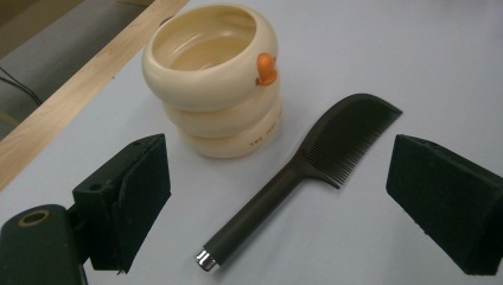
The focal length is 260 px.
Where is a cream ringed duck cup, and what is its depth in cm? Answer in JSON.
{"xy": [216, 77], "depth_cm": 16.1}
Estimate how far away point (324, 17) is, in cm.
33.2
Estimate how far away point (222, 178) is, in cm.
22.7
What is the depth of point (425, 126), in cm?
22.5
